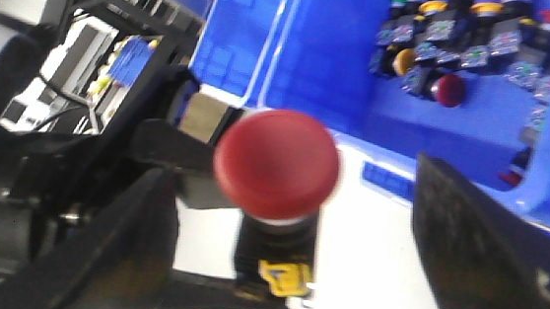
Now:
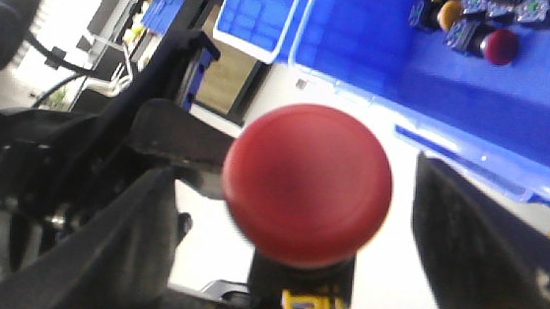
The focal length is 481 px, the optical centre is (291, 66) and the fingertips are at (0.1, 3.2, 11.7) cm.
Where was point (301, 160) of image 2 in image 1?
[273, 146]
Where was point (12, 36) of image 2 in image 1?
[30, 67]
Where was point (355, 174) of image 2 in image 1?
[312, 155]
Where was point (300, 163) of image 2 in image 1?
[272, 148]
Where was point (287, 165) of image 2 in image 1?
[265, 151]
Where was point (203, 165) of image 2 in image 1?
[192, 171]
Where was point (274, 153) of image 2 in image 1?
[255, 143]
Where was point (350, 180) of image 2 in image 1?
[309, 159]
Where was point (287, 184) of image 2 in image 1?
[265, 164]
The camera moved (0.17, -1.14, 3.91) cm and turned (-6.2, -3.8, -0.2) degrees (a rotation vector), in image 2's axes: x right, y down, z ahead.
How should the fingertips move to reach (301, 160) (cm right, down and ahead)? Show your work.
Match in image 1: (273, 146)
Lens distortion: small
Corrected for the turn = (273, 146) rotated by (6.2, 3.8, 0.2) degrees = (305, 93)
Disparity in y = 93 - 160 = -67 px
Pixels from centre = 93 - 66 = 27 px
Depth = (focal length * move down - pixels from centre * move ahead) / disparity = (481 * (-1.14) - 27 * 3.91) / (-67) = (-548.34 - 105.57) / (-67) = -653.91 / (-67) = 9.8 cm
Right of the camera = (x - centre x) * depth / focal length = (301 - 291) * 9.8 / 481 = 0.2 cm
Down from the camera = (y - centre y) * depth / focal length = (160 - 66) * 9.8 / 481 = 1.9 cm
Offset = (right, down, depth) - fingertips = (0.2, 1.9, 9.8) - (0.1, 3.2, 11.7) = (0.1, -1.3, -1.9) cm
Would closing now pinch that exact spot? no
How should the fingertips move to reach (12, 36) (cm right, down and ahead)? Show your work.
Match in image 1: (30, 67)
Lens distortion: small
Corrected for the turn = (30, 67) rotated by (6.2, 3.8, 0.2) degrees = (69, 15)
Disparity in x = 69 - 12 = 57 px
Pixels from centre = 69 - 291 = -222 px
Depth = (focal length * move right - pixels from centre * move ahead) / disparity = (481 * 0.17 - (-222) * 3.91) / 57 = (81.77 - (-868.02)) / 57 = 949.79 / 57 = 16.7 cm
Right of the camera = (x - centre x) * depth / focal length = (12 - 291) * 16.7 / 481 = -9.7 cm
Down from the camera = (y - centre y) * depth / focal length = (36 - 66) * 16.7 / 481 = -1.0 cm
Offset = (right, down, depth) - fingertips = (-9.7, -1.0, 16.7) - (0.1, 3.2, 11.7) = (-9.8, -4.2, 5.0) cm
Would closing now pinch that exact spot? no
